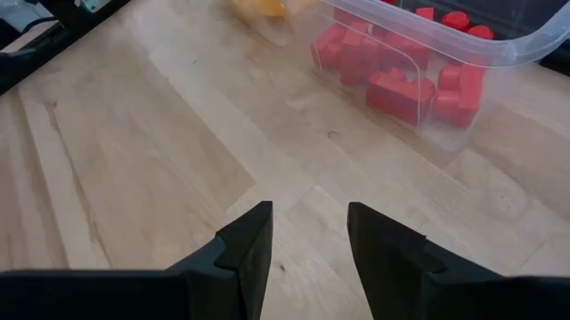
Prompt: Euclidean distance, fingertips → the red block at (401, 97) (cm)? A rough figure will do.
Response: 21 centimetres

